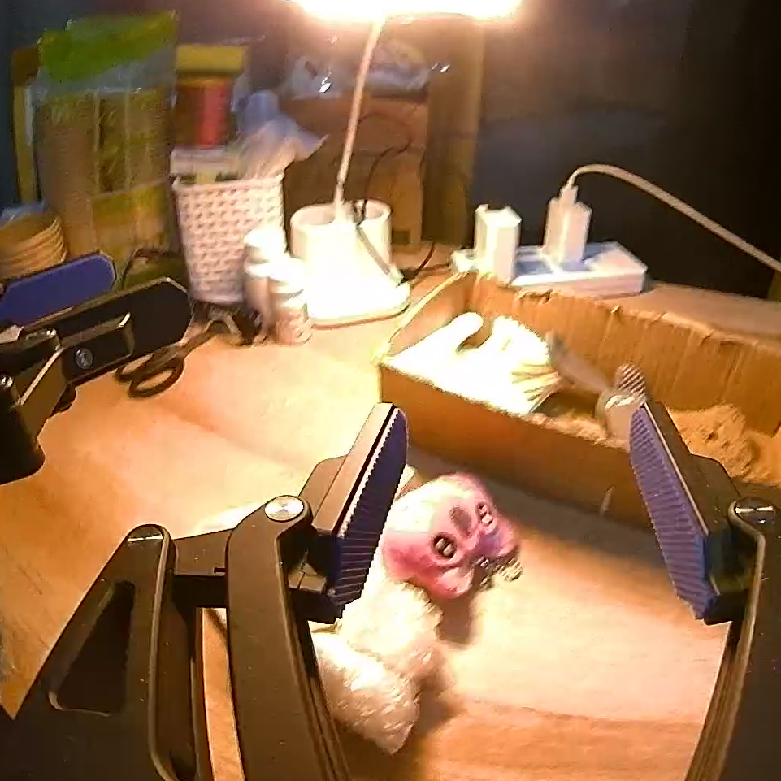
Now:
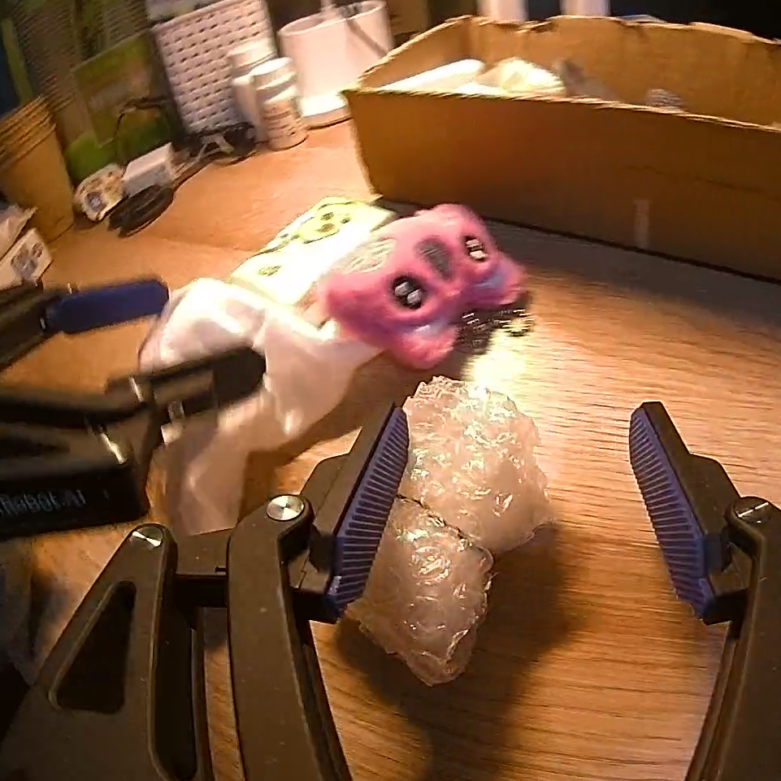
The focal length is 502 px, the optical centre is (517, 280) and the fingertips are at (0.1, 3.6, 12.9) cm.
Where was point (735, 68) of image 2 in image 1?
[691, 353]
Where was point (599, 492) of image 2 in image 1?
[570, 687]
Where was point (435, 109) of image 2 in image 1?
[453, 404]
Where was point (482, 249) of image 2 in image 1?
[489, 513]
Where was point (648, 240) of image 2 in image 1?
[607, 510]
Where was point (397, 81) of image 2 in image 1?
[413, 347]
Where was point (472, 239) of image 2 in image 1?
[483, 506]
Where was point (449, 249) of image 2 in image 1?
[469, 514]
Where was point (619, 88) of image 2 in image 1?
[593, 357]
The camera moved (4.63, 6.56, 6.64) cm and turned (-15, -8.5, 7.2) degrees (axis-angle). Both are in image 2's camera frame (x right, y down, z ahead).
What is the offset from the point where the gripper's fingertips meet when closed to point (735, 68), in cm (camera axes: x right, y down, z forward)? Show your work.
Same point in image 1: (691, 353)
Lens distortion: too large to triangulate
Estimated depth ≈ 23.9 cm
Right of the camera ≈ 11.9 cm
Down from the camera ≈ -11.6 cm
From the fingertips = (right, down, depth) - fingertips = (11.9, -11.6, 23.9) - (0.1, 3.6, 12.9) = (11.8, -15.2, 11.0) cm
Is that point where the fingertips would close? no
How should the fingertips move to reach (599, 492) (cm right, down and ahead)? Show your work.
Same point in image 1: (570, 687)
Lens distortion: too large to triangulate
Estimated depth ≈ 13.5 cm
Right of the camera ≈ 2.4 cm
Down from the camera ≈ 6.1 cm
From the fingertips = (right, down, depth) - fingertips = (2.4, 6.1, 13.5) - (0.1, 3.6, 12.9) = (2.3, 2.5, 0.6) cm
Is that point where the fingertips would close? no
